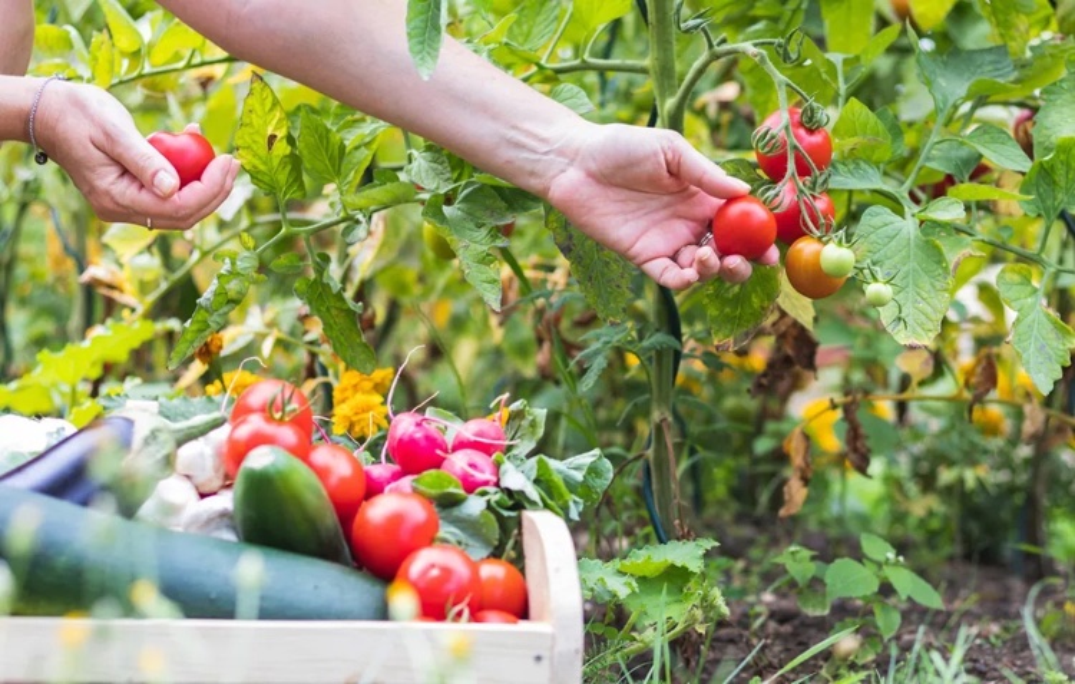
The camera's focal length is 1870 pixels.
How far does the red tomato located at <443, 580> lie from the point of view of this shot? 1.16 m.
Which is further off, the cucumber located at <285, 506> or the green leaf located at <906, 274>? The green leaf.
In this photo, does the beaded bracelet lie less than 2.9 m from the point the shot was taken from? True or false? True.
Depth to point <668, 263>, please. 1.43 m.
Give the depth of point <635, 192> relative to the camera. 1.44 m.
Find the distance between point <287, 529> and the camera. 1.18 m.
Tell me how far into the scene point <932, 290> sits, measured from the camera. 1.39 m.
